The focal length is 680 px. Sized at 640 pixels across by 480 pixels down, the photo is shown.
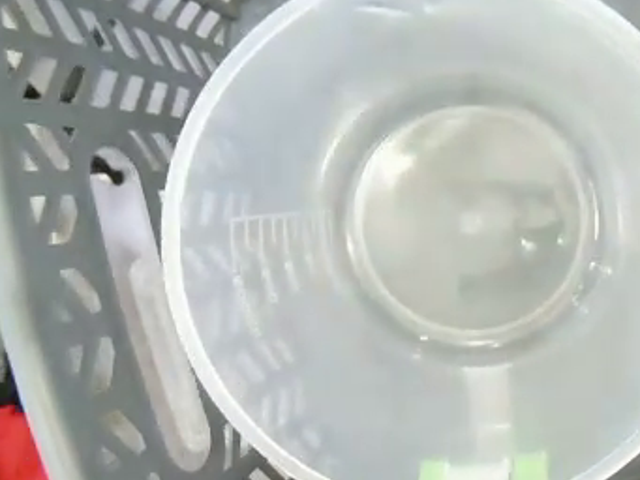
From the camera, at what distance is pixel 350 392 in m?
0.151

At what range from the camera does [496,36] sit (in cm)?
13.5

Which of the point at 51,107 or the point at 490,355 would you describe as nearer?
the point at 51,107

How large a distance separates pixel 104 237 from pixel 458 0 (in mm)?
97

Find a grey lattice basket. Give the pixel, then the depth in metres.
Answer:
(55, 231), 0.146 metres

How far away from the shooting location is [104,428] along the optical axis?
143 mm

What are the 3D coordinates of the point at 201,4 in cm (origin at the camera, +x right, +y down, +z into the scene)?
(-4.1, -7.8, 21.7)

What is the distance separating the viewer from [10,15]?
0.470 feet

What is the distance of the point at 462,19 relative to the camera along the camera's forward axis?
0.431 feet

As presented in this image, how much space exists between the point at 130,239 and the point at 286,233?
42 mm

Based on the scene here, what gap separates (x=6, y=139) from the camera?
13.8 cm

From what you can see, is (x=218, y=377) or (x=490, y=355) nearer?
(x=218, y=377)

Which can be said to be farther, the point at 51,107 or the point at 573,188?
the point at 573,188

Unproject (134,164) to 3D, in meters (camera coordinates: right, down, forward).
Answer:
(-0.050, -0.021, 0.179)

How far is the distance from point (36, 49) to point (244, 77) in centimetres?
6.4

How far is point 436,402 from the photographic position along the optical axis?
0.546 ft

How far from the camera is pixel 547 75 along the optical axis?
0.470ft

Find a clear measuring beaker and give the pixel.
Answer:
(447, 216)

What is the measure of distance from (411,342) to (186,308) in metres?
0.093
